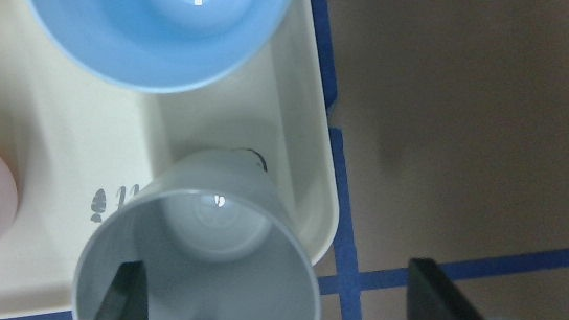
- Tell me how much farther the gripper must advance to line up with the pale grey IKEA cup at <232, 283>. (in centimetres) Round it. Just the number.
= 4
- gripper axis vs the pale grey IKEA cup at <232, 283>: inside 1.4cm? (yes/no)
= No.
